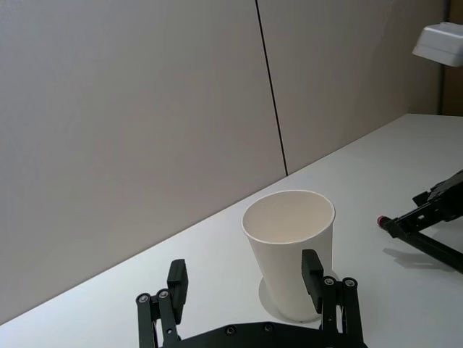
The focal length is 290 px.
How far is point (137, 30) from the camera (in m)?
0.382
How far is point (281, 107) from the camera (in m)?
0.542
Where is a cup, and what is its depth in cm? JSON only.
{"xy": [286, 228], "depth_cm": 31.4}
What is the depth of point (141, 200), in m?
0.438
